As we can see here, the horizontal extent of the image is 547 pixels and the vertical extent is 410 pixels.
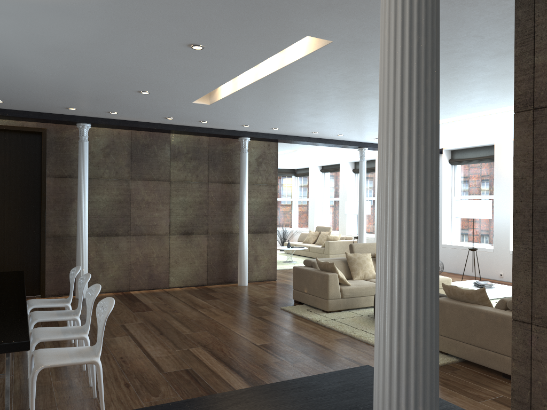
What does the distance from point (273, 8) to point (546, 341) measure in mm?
2718

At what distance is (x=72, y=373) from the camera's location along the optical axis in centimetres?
435

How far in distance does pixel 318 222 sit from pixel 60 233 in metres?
10.2

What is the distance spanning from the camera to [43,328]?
4.23 meters

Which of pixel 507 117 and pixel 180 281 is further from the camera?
pixel 180 281

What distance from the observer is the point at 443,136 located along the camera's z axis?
31.4 feet

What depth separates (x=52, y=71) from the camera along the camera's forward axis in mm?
5121

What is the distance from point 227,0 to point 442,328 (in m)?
3.83

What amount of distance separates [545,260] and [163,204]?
7395 millimetres

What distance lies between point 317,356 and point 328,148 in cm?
735

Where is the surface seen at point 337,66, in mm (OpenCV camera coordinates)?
(654, -1415, 4854)

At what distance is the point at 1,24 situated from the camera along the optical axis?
3805 mm

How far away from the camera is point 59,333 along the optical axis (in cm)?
410

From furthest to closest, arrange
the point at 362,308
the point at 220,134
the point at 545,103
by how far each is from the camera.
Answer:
the point at 220,134
the point at 362,308
the point at 545,103

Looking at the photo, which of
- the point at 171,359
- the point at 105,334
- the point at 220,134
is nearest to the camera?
the point at 171,359

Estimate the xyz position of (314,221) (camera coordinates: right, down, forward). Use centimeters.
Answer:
(144, 59, 1665)

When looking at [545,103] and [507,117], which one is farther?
[507,117]

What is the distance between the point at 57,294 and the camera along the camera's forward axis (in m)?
7.94

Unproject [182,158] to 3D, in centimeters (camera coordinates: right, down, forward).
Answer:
(-171, -87, 896)

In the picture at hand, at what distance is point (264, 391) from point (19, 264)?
7553 millimetres

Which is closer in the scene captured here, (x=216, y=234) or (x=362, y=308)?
(x=362, y=308)

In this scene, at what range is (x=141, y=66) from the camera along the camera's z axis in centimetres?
493

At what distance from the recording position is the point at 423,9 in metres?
1.24
